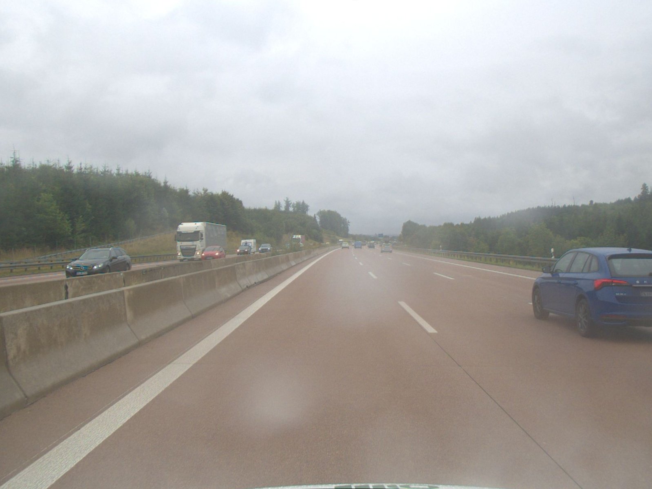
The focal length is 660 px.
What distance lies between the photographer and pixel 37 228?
79.7 meters

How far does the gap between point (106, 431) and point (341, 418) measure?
1.93 metres

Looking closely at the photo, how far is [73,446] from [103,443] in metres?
0.21

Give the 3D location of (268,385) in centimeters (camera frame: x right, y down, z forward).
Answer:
(-60, 142, 699)

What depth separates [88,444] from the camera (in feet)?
16.5

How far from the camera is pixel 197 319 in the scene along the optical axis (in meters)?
13.0

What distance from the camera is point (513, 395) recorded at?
21.8 ft

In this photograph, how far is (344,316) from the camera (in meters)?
13.6

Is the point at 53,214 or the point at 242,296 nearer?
the point at 242,296

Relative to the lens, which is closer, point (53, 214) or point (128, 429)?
point (128, 429)

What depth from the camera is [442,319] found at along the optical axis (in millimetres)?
13192

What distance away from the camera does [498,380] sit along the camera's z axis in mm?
7367

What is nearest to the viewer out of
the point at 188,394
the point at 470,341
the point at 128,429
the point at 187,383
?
the point at 128,429

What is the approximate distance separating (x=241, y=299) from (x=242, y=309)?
2.56 meters

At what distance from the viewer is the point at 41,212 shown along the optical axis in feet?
265

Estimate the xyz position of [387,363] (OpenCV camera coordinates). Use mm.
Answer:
(776, 1440, 8327)

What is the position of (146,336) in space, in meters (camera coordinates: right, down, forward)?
(-2.66, 1.30, 9.89)

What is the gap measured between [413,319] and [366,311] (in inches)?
66.3

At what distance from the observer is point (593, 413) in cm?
591

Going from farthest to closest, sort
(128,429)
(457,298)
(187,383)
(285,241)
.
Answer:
1. (285,241)
2. (457,298)
3. (187,383)
4. (128,429)

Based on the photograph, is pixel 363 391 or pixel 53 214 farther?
pixel 53 214

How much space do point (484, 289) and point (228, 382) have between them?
15862mm

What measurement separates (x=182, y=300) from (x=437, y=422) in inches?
326
